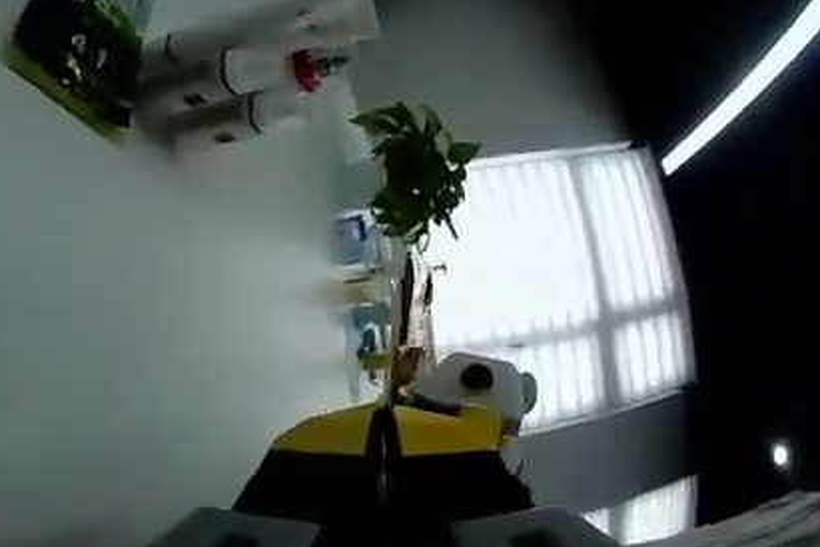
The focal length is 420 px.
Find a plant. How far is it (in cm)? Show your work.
Location: (423, 162)
Opposite edges: (411, 110), (435, 221)
Size in pixels = sqrt((435 - 411)^2 + (221 - 110)^2) = 114 px
Real size: about 31.8 cm
Depth = focal length * real size / size in pixels = 420 * 31.8 / 114 = 117.2 cm
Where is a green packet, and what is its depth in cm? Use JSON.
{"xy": [72, 46], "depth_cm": 19.4}
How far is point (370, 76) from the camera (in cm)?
278.1
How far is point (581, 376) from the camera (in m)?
2.187
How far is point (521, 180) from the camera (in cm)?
254.8
